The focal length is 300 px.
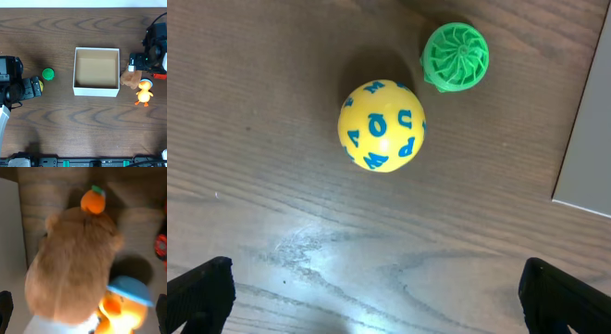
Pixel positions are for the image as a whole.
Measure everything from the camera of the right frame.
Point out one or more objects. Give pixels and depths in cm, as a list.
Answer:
- green ribbed ball (454, 56): 23.1 cm

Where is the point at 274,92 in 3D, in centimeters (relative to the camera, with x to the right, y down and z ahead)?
(-9.5, -6.1, 24.5)

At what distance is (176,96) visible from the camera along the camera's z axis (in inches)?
9.27

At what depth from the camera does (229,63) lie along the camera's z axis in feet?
0.78

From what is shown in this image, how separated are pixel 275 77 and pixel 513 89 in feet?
0.67

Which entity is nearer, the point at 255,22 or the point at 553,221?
the point at 255,22

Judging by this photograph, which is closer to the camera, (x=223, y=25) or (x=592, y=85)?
(x=223, y=25)

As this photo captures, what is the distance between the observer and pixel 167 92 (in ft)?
0.77

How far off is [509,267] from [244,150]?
25.8 cm

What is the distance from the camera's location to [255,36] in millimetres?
239

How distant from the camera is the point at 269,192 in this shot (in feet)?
0.82

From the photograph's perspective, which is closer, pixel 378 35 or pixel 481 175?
pixel 378 35

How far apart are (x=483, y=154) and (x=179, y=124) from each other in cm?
26.0

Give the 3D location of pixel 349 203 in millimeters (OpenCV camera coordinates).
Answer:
(-34, 32, 259)

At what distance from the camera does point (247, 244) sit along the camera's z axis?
25.1 centimetres

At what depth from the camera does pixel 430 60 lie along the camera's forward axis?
23.3 centimetres

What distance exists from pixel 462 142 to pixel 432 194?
0.174 ft

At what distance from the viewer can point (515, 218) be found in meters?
0.28
